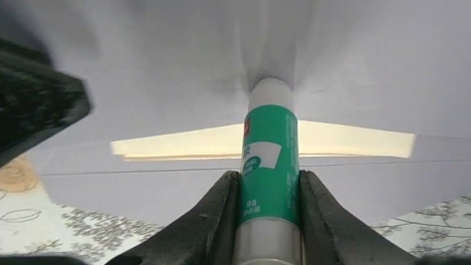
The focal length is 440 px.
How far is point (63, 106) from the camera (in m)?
0.13
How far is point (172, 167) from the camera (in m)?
0.20
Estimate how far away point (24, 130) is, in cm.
12.7
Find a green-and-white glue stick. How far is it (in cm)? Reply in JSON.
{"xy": [268, 243], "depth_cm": 11.4}
